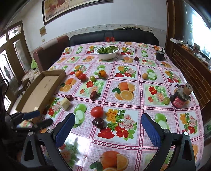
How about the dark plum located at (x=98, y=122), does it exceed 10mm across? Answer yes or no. Yes.
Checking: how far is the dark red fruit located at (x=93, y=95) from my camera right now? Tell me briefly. Maybe 259mm.
